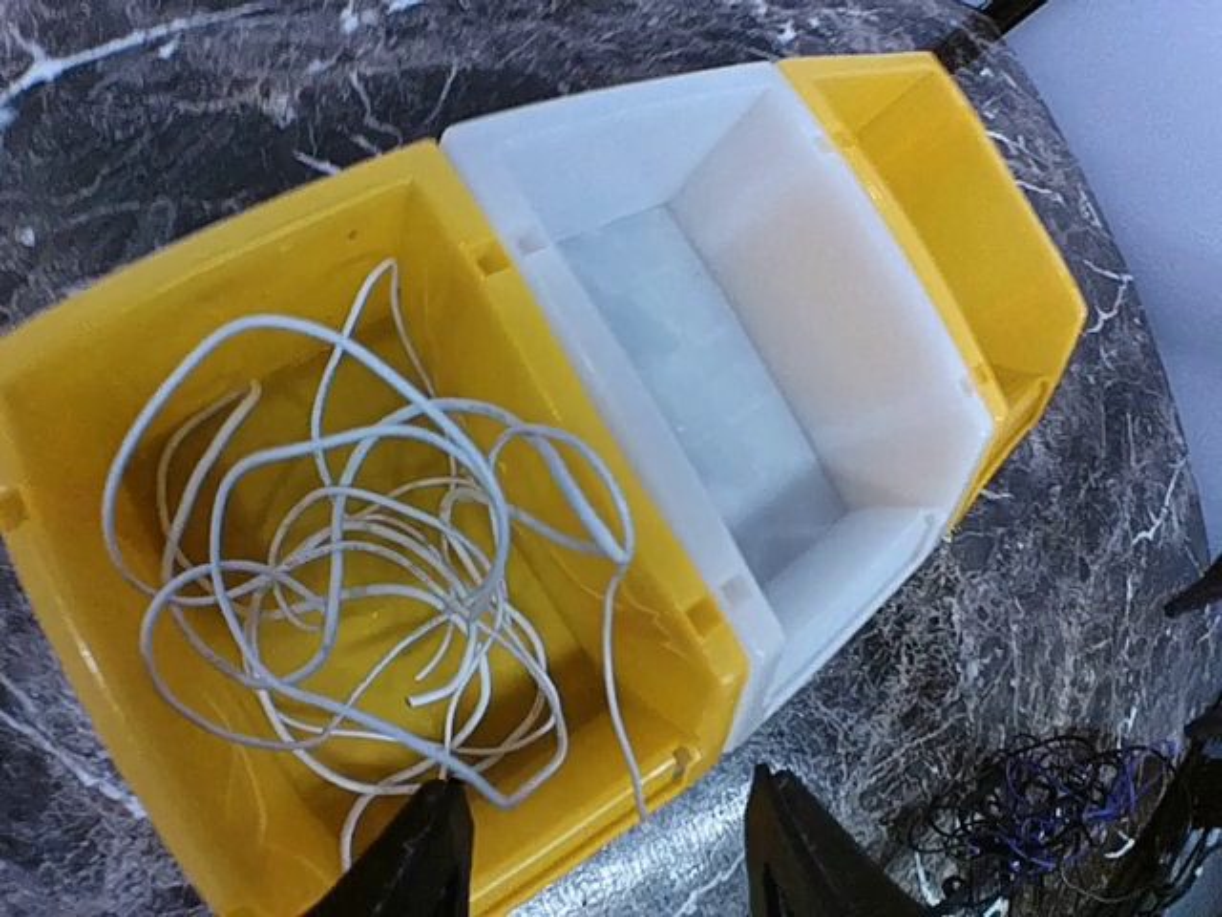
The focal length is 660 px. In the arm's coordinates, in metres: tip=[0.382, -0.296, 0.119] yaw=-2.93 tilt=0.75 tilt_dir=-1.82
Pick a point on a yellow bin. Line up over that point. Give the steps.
Yellow bin: at (243, 816)
Where the gripper would land: (481, 720)
Offset right in the image ≈ -0.062 m
Offset up in the image ≈ -0.014 m
Image right, in the arm's axes = (cos(yaw), sin(yaw)) = (cos(-2.93), sin(-2.93)) = (-0.978, -0.210)
Image up, in the arm's axes = (-sin(yaw), cos(yaw)) = (0.210, -0.978)
Move = offset right × image right + offset up × image up = -0.062 × (-0.978, -0.210) + (-0.014) × (0.210, -0.978) = (0.058, 0.027) m
Goal = tip + move = (0.382, -0.296) + (0.058, 0.027) = (0.440, -0.269) m
Length of the move = √(0.058² + 0.027²) = 0.064 m
Lined up to begin with (within 0.02 m)? 0.064 ≥ 0.02, so no
